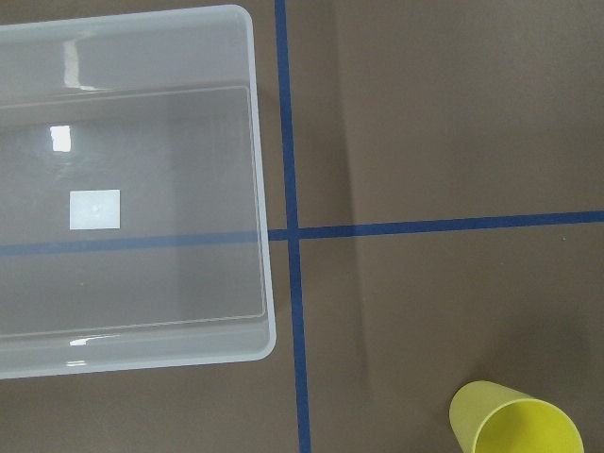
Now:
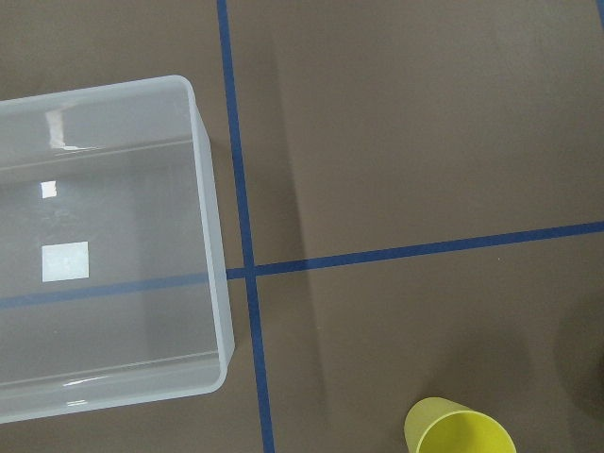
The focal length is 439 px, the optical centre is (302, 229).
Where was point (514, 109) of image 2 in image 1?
[595, 75]
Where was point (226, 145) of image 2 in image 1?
[275, 94]
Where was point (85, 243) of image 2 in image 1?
[117, 192]
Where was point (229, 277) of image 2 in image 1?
[271, 239]
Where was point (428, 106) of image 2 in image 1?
[501, 65]
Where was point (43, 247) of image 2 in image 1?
[72, 193]
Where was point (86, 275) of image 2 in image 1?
[117, 225]
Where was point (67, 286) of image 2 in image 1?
[96, 236]
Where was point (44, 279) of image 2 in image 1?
[72, 227]
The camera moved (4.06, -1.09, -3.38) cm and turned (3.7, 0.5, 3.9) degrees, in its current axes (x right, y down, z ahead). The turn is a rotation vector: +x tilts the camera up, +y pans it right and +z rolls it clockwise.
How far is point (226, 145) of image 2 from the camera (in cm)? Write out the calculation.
Same point in image 1: (275, 94)
Lens distortion: small
With the camera's turn undone = (275, 94) rotated by (-3.7, -0.5, -3.9) degrees = (264, 127)
Shift in x = 264 - 226 = 38 px
Pixels from centre = 264 - 302 = -38 px
Depth = (focal length · move right - pixels from centre · move ahead) / shift = (439 · 4.06 - (-38) · (-3.38)) / 38 = (1782.34 - 128.44) / 38 = 1653.9 / 38 = 43.5 cm
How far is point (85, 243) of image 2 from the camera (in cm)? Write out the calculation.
Same point in image 1: (117, 192)
Lens distortion: small
With the camera's turn undone = (117, 192) rotated by (-3.7, -0.5, -3.9) degrees = (112, 233)
Shift in x = 112 - 85 = 27 px
Pixels from centre = 112 - 302 = -190 px
Depth = (focal length · move right - pixels from centre · move ahead) / shift = (439 · 4.06 - (-190) · (-3.38)) / 27 = (1782.34 - 642.2) / 27 = 1140.14 / 27 = 42.2 cm
